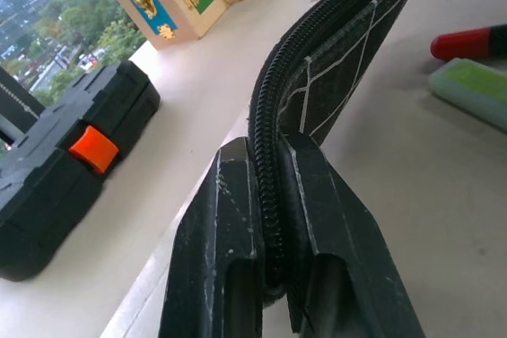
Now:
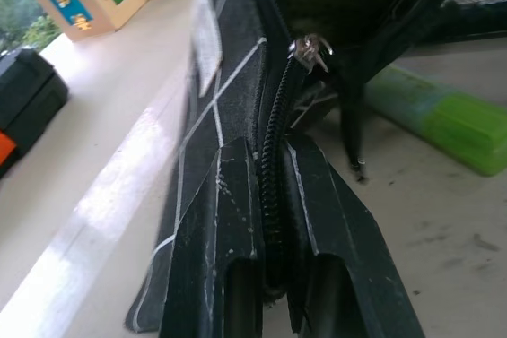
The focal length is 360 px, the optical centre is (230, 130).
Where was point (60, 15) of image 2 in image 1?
[147, 26]
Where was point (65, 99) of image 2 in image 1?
[158, 106]
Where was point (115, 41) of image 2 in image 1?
[198, 49]
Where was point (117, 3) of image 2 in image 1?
[200, 12]
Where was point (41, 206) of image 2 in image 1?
[149, 208]
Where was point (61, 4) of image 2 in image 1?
[149, 16]
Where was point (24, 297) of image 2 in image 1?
[147, 291]
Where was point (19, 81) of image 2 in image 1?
[120, 90]
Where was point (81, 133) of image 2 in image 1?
[177, 139]
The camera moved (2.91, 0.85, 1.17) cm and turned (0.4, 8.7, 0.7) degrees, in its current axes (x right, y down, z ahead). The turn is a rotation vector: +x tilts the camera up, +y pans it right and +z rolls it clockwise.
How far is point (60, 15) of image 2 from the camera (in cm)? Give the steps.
Match in image 1: (147, 26)
Lens distortion: small
Without the rotation = (147, 26) rotated by (-0.4, -8.7, -0.7) degrees = (86, 25)
Parallax in x = 86 - 60 = 26 px
Pixels from centre = 86 - 230 = -144 px
Depth = (focal length * move right - pixels from centre * move ahead) / parallax = (360 * 2.91 - (-144) * 1.17) / 26 = (1047.6 - (-168.48)) / 26 = 1216.08 / 26 = 46.8 cm
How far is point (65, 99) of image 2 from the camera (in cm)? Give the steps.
Match in image 1: (158, 106)
Lens distortion: small
Without the rotation = (158, 106) rotated by (-0.4, -8.7, -0.7) degrees = (99, 109)
Parallax in x = 99 - 65 = 34 px
Pixels from centre = 99 - 230 = -131 px
Depth = (focal length * move right - pixels from centre * move ahead) / parallax = (360 * 2.91 - (-131) * 1.17) / 34 = (1047.6 - (-153.27)) / 34 = 1200.87 / 34 = 35.3 cm
